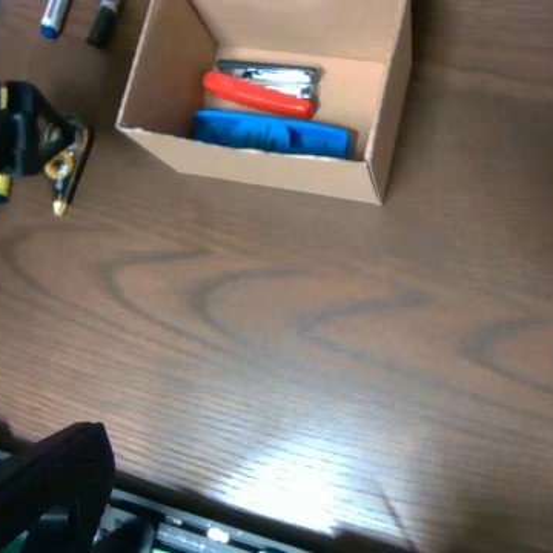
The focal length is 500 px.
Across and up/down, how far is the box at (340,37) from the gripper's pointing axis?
Left by 4 millimetres, up by 79 millimetres.
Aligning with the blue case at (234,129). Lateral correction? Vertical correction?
Left by 94 millimetres, up by 7 millimetres.
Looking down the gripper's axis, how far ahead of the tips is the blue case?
365 millimetres.
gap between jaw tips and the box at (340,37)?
402 millimetres.
